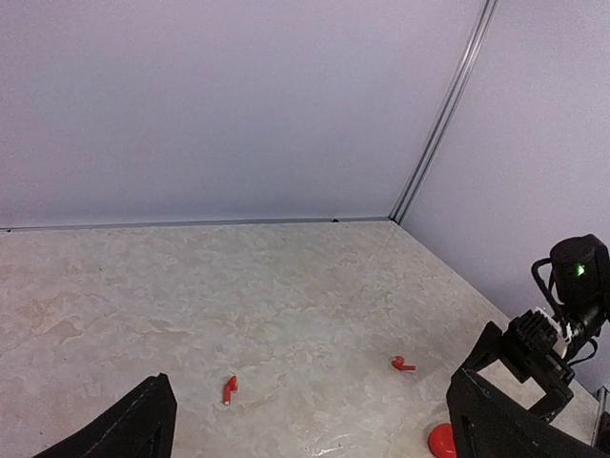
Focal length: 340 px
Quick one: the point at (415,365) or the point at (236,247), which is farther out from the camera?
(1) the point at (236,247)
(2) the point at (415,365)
(1)

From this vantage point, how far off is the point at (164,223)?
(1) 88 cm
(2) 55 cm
(2)

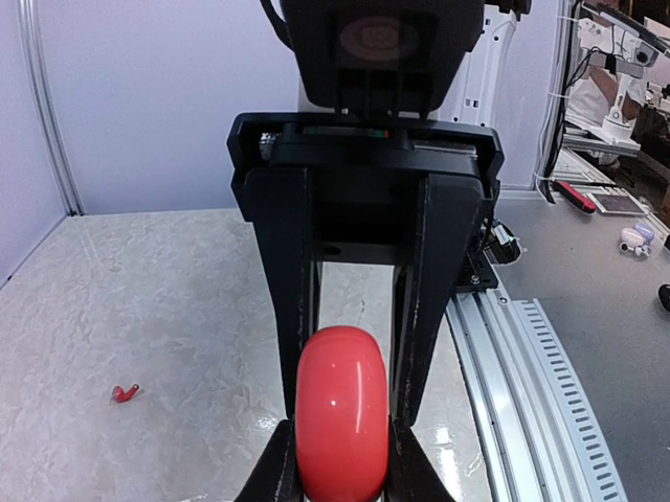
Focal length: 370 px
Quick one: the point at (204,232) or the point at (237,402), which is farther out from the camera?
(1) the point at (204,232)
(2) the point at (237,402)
(1)

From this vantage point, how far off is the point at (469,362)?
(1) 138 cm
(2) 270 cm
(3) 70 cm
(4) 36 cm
(4)

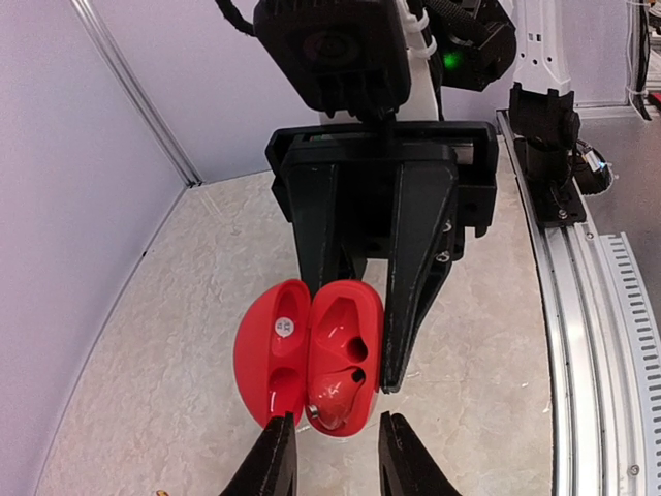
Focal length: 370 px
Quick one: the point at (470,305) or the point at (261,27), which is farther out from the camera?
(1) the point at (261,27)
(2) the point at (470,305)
(2)

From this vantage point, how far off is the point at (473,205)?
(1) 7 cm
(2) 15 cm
(2)

